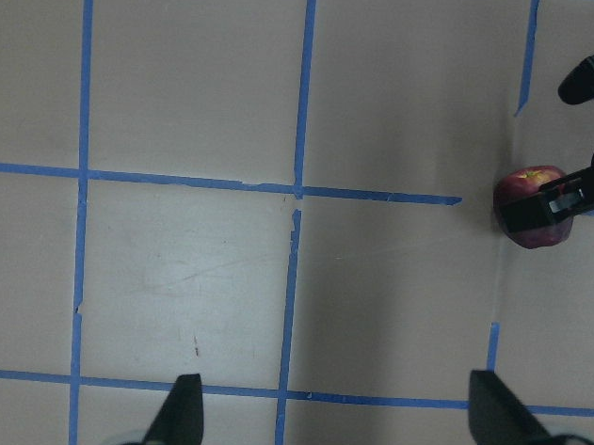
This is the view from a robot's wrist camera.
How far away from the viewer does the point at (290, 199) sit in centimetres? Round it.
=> 49 cm
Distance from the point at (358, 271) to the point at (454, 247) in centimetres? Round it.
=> 11 cm
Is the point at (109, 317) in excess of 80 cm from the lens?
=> No
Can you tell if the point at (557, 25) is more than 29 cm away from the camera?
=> Yes
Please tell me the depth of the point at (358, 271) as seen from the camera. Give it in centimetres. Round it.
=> 50 cm
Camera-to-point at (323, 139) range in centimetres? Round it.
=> 48 cm
